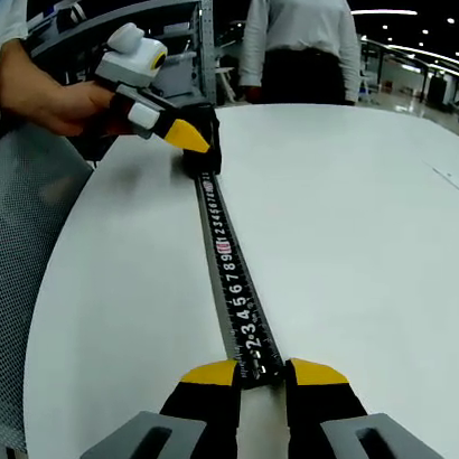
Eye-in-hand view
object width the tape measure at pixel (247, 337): 3 cm.
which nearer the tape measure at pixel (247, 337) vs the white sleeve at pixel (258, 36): The tape measure.
